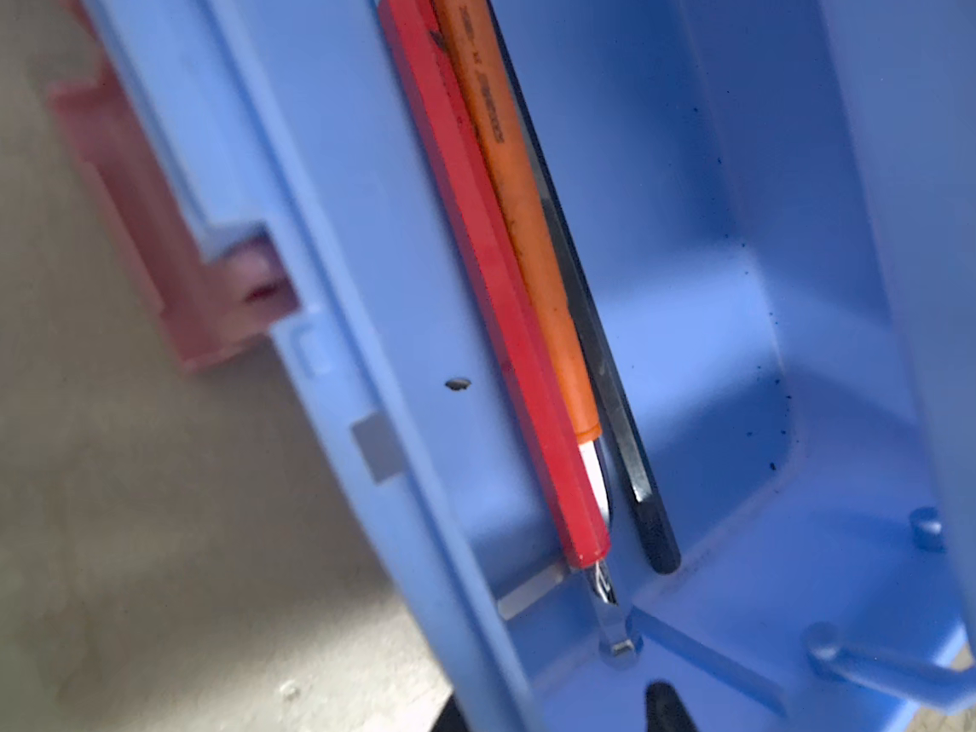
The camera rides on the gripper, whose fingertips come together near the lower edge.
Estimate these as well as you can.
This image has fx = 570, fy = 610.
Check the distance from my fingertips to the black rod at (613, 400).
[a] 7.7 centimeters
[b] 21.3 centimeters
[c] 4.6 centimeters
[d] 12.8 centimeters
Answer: a
